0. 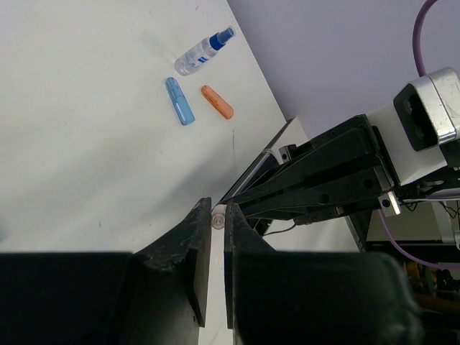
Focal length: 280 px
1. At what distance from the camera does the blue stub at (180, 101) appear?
about 19.1 inches
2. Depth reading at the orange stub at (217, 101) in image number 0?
about 21.9 inches
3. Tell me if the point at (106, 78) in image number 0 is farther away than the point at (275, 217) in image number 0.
yep
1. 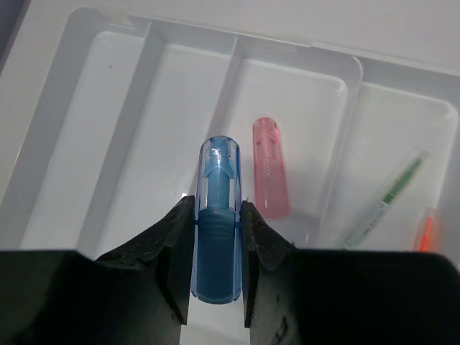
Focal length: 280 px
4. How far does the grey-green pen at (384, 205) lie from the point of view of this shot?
about 8.9 inches
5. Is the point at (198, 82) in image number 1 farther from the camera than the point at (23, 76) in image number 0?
nope
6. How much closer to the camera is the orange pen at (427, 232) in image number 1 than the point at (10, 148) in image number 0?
3.6 inches
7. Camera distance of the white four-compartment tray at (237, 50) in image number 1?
about 9.7 inches
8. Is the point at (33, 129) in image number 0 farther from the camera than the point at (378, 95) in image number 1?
yep
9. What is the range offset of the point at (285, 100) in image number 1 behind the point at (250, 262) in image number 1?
about 7.1 inches
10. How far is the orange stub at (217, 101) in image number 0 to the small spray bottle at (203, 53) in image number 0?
about 4.4 inches
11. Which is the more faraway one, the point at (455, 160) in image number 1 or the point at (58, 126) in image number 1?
the point at (58, 126) in image number 1
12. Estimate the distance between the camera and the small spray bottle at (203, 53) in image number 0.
about 18.2 inches
